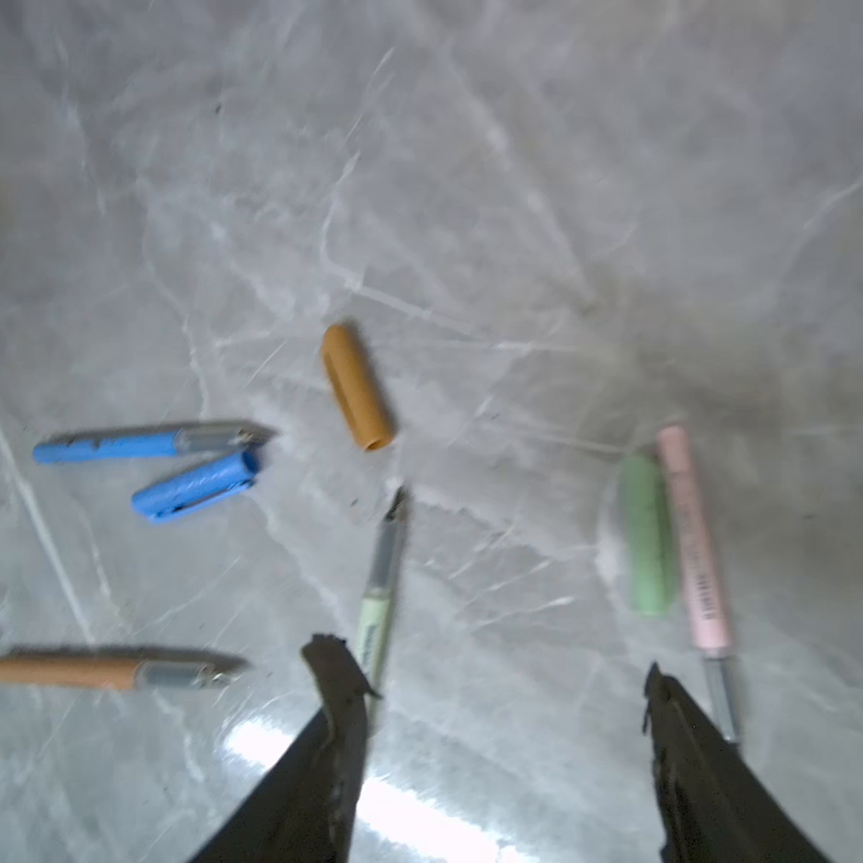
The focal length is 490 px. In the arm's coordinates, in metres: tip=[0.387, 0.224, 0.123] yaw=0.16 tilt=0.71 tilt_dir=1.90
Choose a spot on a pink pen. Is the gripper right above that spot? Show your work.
Pink pen: pixel (703, 588)
Spot straight below the gripper: (536, 623)
Gap right in the picture ≈ 0.067 m
Gap up in the picture ≈ 0.013 m
Picture right, in the arm's axes = (cos(yaw), sin(yaw)) = (cos(0.16), sin(0.16)) = (0.987, 0.159)
Picture up, in the arm's axes = (-sin(yaw), cos(yaw)) = (-0.159, 0.987)
Move = gap right × picture right + gap up × picture up = 0.067 × (0.987, 0.159) + 0.013 × (-0.159, 0.987) = (0.064, 0.023) m
New position = tip + move = (0.387, 0.224) + (0.064, 0.023) = (0.451, 0.247) m
Length of the move = √(0.064² + 0.023²) = 0.068 m
Lined up (within 0.02 m)? 0.068 ≥ 0.02, so no
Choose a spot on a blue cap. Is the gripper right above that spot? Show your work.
Blue cap: pixel (224, 477)
Spot straight below the gripper: (536, 623)
Gap right in the picture ≈ -0.140 m
Gap up in the picture ≈ 0.058 m
Picture right, in the arm's axes = (cos(yaw), sin(yaw)) = (cos(0.16), sin(0.16)) = (0.987, 0.159)
Picture up, in the arm's axes = (-sin(yaw), cos(yaw)) = (-0.159, 0.987)
Move = gap right × picture right + gap up × picture up = -0.140 × (0.987, 0.159) + 0.058 × (-0.159, 0.987) = (-0.147, 0.035) m
New position = tip + move = (0.387, 0.224) + (-0.147, 0.035) = (0.240, 0.259) m
Length of the move = √((-0.147)² + 0.035²) = 0.151 m
Lined up (within 0.02 m)? 0.151 ≥ 0.02, so no
